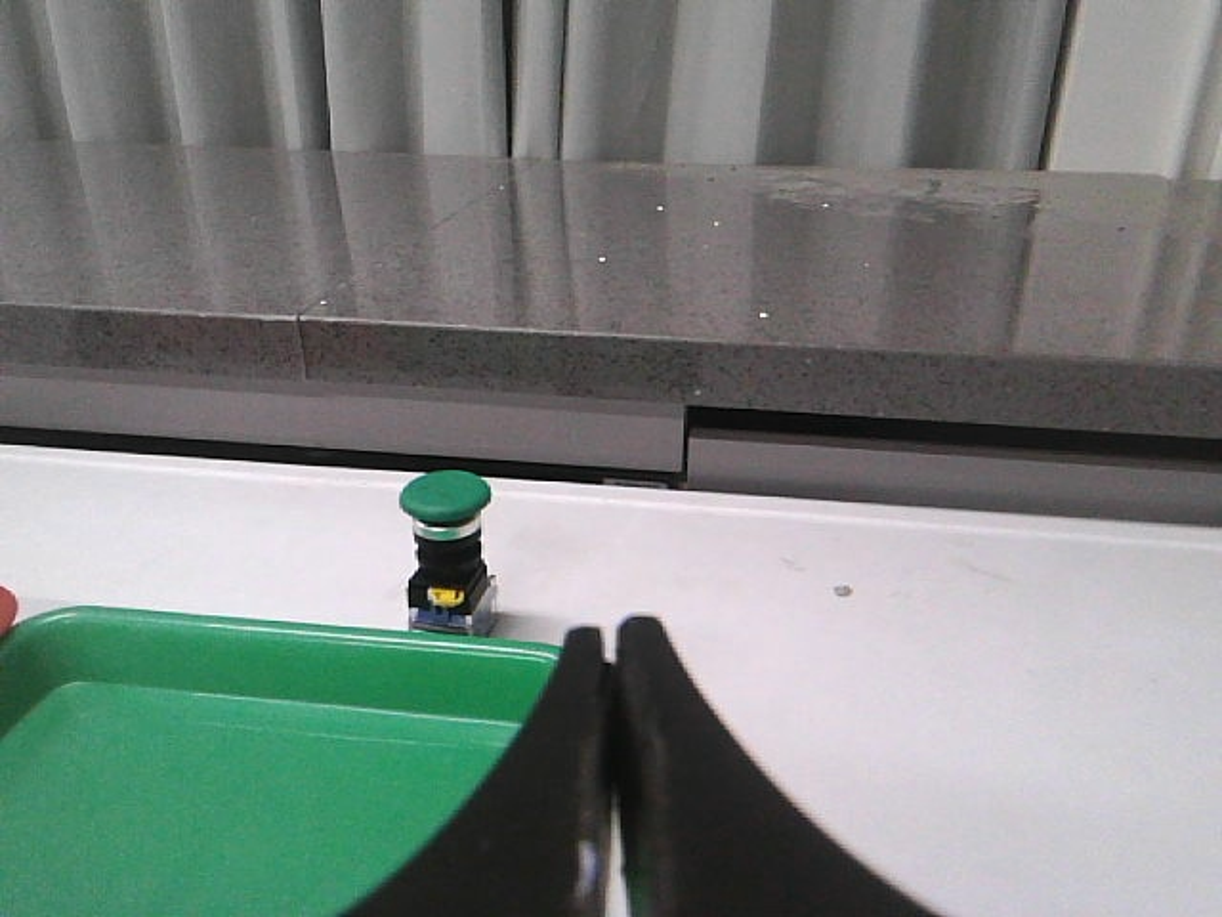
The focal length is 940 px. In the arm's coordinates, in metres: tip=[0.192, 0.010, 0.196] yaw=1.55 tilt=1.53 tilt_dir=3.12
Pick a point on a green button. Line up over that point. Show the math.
Green button: pixel (443, 499)
Spot straight below the gripper: below the picture
Gap right in the picture: about -0.071 m
Gap up in the picture: about 0.255 m
Picture right, in the arm's axes = (cos(yaw), sin(yaw)) = (cos(1.55), sin(1.55)) = (0.021, 1.000)
Picture up, in the arm's axes = (-sin(yaw), cos(yaw)) = (-1.000, 0.021)
Move = gap right * picture right + gap up * picture up = -0.071 * (0.021, 1.000) + 0.255 * (-1.000, 0.021) = (-0.256, -0.066) m
Goal = tip + move = (0.192, 0.010) + (-0.256, -0.066) = (-0.064, -0.056) m
Length of the move = sqrt((-0.256)^2 + (-0.066)^2) = 0.264 m
Lined up before moving (within 0.02 m)? 0.264 >= 0.02, so no
